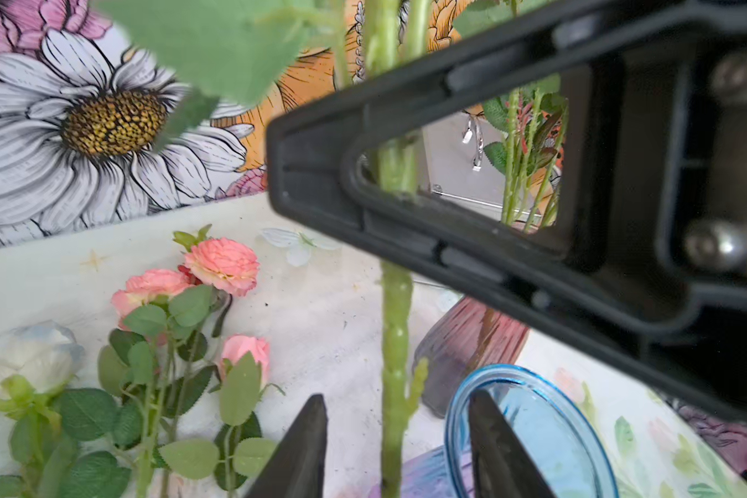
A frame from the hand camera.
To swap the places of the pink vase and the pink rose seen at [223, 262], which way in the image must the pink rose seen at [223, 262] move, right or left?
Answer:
Right.
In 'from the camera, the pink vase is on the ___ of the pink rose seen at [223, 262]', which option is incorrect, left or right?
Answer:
Left.
